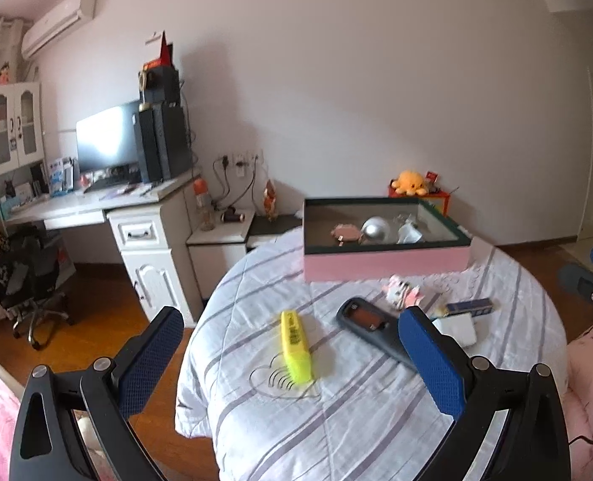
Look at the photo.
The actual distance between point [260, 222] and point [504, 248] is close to 1974mm.
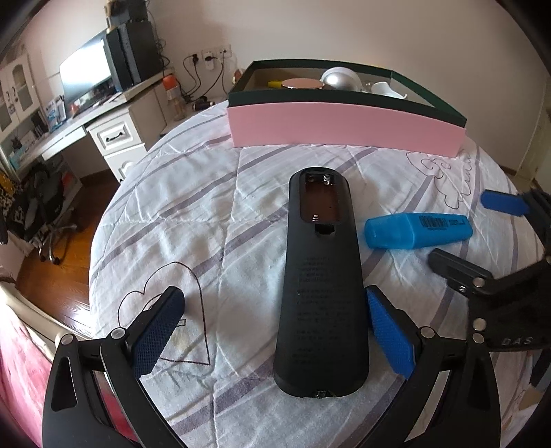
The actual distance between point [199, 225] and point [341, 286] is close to 100mm.
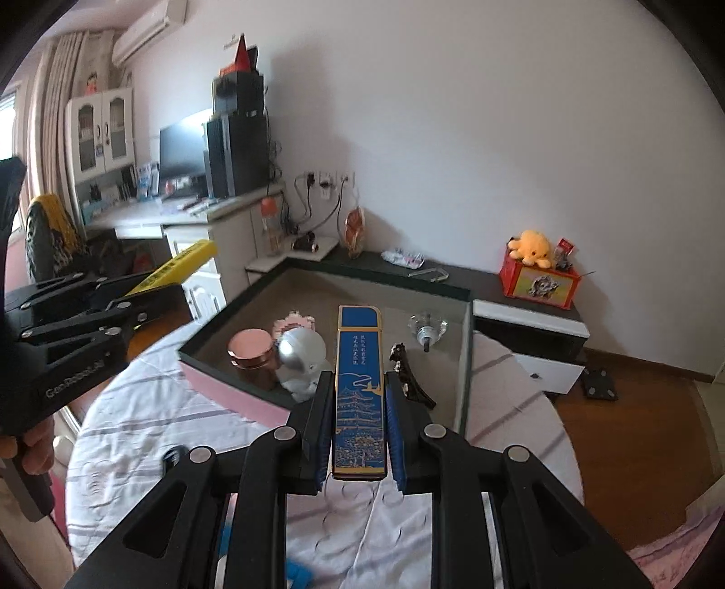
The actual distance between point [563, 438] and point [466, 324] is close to 186mm.
